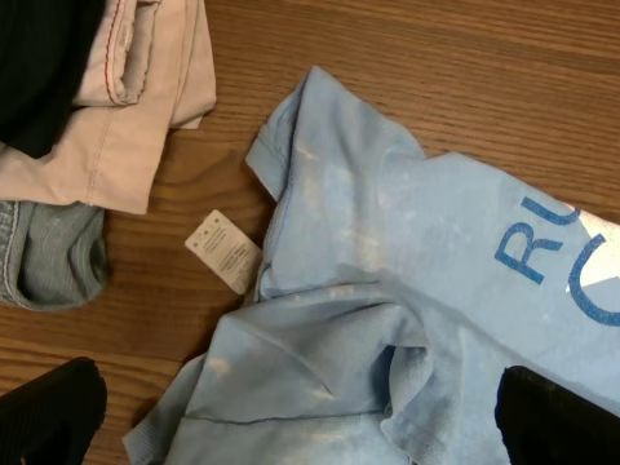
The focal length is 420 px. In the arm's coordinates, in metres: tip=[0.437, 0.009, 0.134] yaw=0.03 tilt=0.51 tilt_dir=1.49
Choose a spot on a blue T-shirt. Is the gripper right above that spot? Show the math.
Blue T-shirt: at (444, 278)
Going straight down, the gripper lands at: (283, 314)
Gap right in the picture ~ 0.093 m
Gap up in the picture ~ 0.017 m
Picture right, in the arm's axes = (cos(yaw), sin(yaw)) = (cos(0.03), sin(0.03)) = (1.000, 0.030)
Picture up, in the arm's axes = (-sin(yaw), cos(yaw)) = (-0.030, 1.000)
Move = gap right * picture right + gap up * picture up = 0.093 * (1.000, 0.030) + 0.017 * (-0.030, 1.000) = (0.092, 0.020) m
Target = tip + move = (0.437, 0.009) + (0.092, 0.020) = (0.529, 0.029) m
Length of the move = sqrt(0.092**2 + 0.020**2) = 0.094 m
Lined up (within 0.02 m)? 0.094 >= 0.02, so no
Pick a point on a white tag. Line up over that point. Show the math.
White tag: at (220, 244)
Going straight down, the gripper lands at: (283, 314)
Gap right in the picture ~ -0.035 m
Gap up in the picture ~ 0.035 m
Picture right, in the arm's axes = (cos(yaw), sin(yaw)) = (cos(0.03), sin(0.03)) = (1.000, 0.030)
Picture up, in the arm's axes = (-sin(yaw), cos(yaw)) = (-0.030, 1.000)
Move = gap right * picture right + gap up * picture up = -0.035 * (1.000, 0.030) + 0.035 * (-0.030, 1.000) = (-0.036, 0.034) m
Target = tip + move = (0.437, 0.009) + (-0.036, 0.034) = (0.401, 0.043) m
Length of the move = sqrt((-0.036)**2 + 0.034**2) = 0.050 m
Lined up to begin with (within 0.02 m)? 0.050 >= 0.02, so no
